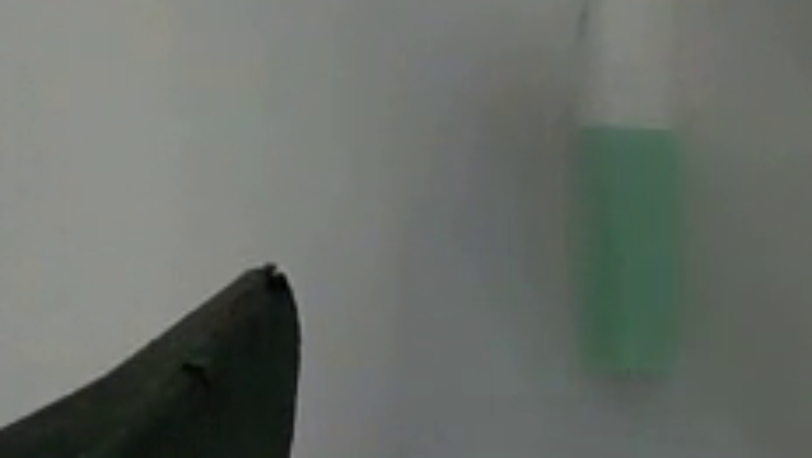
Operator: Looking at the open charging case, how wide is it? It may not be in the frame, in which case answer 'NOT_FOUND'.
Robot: NOT_FOUND
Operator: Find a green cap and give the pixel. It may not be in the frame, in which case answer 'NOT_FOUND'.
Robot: column 635, row 246
